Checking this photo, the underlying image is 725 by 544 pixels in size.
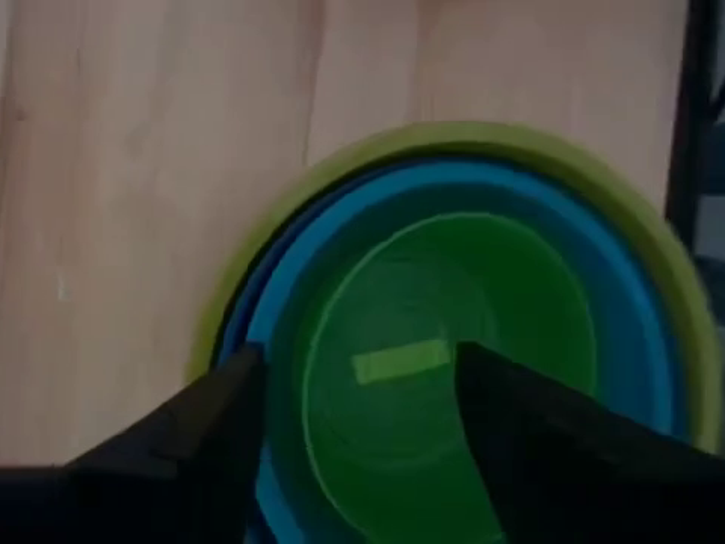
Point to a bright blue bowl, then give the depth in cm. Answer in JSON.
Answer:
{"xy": [630, 318], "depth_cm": 18.2}

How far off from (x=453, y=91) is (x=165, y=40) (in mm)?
142

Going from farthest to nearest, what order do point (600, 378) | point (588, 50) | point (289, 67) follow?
point (588, 50) → point (289, 67) → point (600, 378)

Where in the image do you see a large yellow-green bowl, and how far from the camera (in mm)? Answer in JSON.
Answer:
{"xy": [517, 144], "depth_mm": 171}

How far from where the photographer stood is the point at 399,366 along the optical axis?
212 millimetres

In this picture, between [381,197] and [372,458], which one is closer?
[381,197]

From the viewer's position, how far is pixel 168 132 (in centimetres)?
22.0

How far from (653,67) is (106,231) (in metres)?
0.297

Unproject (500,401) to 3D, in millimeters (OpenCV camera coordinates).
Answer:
(23, 22, 86)

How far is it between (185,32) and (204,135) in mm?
48

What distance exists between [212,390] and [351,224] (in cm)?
9.4

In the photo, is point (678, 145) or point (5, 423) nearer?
point (5, 423)

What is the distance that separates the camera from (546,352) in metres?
0.202

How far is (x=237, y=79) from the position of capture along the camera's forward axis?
227 millimetres

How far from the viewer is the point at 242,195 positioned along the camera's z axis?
22.9 centimetres

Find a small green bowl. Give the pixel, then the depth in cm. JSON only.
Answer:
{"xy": [441, 302], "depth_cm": 21.2}

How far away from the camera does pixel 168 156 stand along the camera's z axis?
221mm

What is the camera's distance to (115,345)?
217 mm

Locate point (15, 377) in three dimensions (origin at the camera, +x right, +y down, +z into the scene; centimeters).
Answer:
(-15.7, 4.7, 20.7)

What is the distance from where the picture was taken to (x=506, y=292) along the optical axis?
0.204 meters
